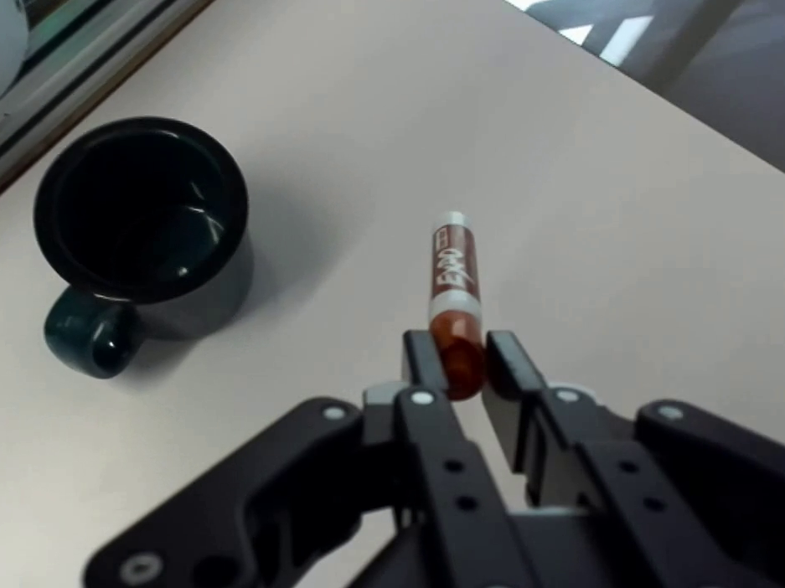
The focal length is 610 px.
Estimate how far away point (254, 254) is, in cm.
39.8
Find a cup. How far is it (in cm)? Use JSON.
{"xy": [206, 284], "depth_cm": 28.9}
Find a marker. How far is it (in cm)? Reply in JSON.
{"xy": [454, 268], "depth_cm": 18.9}
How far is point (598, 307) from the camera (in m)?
0.400
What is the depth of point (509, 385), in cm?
14.1
